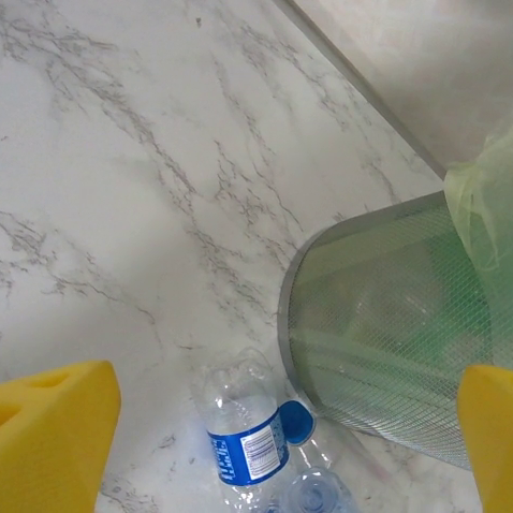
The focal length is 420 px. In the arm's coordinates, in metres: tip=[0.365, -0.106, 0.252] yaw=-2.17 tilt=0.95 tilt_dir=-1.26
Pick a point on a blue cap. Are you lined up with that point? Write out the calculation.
Blue cap: at (298, 422)
Going straight down, the gripper lands at: (54, 344)
Error right in the picture: about 0.179 m
Error up in the picture: about -0.063 m
Picture right, in the arm's axes = (cos(yaw), sin(yaw)) = (cos(-2.17), sin(-2.17)) = (-0.564, -0.826)
Picture up, in the arm's axes = (-sin(yaw), cos(yaw)) = (0.826, -0.564)
Move = error right * picture right + error up * picture up = 0.179 * (-0.564, -0.826) + (-0.063) * (0.826, -0.564) = (-0.153, -0.112) m
Target = tip + move = (0.365, -0.106) + (-0.153, -0.112) = (0.212, -0.218) m
Length of the move = sqrt((-0.153)^2 + (-0.112)^2) = 0.190 m
Lined up (within 0.02 m)? 0.190 >= 0.02, so no
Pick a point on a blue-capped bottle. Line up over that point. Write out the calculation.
Blue-capped bottle: at (234, 392)
Going straight down, the gripper lands at: (54, 344)
Error right in the picture: about 0.112 m
Error up in the picture: about -0.033 m
Picture right, in the arm's axes = (cos(yaw), sin(yaw)) = (cos(-2.17), sin(-2.17)) = (-0.564, -0.826)
Picture up, in the arm's axes = (-sin(yaw), cos(yaw)) = (0.826, -0.564)
Move = error right * picture right + error up * picture up = 0.112 * (-0.564, -0.826) + (-0.033) * (0.826, -0.564) = (-0.090, -0.074) m
Target = tip + move = (0.365, -0.106) + (-0.090, -0.074) = (0.275, -0.180) m
Length of the move = sqrt((-0.090)^2 + (-0.074)^2) = 0.117 m
Lined up to begin with (within 0.02 m)? 0.117 >= 0.02, so no
